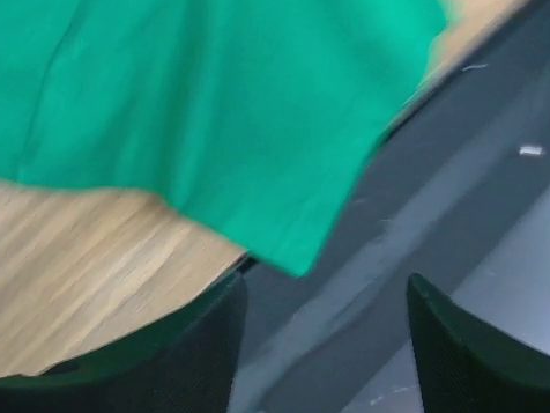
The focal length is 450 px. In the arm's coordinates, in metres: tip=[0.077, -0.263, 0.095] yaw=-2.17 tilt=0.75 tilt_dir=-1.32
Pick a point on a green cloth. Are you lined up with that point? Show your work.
Green cloth: at (228, 79)
Going straight down, the gripper lands at: (242, 219)
Offset right in the image ≈ -0.003 m
Offset up in the image ≈ 0.062 m
Image right, in the arm's axes = (cos(yaw), sin(yaw)) = (cos(-2.17), sin(-2.17)) = (-0.564, -0.826)
Image up, in the arm's axes = (-sin(yaw), cos(yaw)) = (0.826, -0.564)
Move = offset right × image right + offset up × image up = -0.003 × (-0.564, -0.826) + 0.062 × (0.826, -0.564) = (0.053, -0.032) m
Target = tip + move = (0.077, -0.263) + (0.053, -0.032) = (0.130, -0.295) m
Distance to move = √(0.053² + (-0.032)²) = 0.062 m
Lined up (within 0.02 m)? 0.062 ≥ 0.02, so no
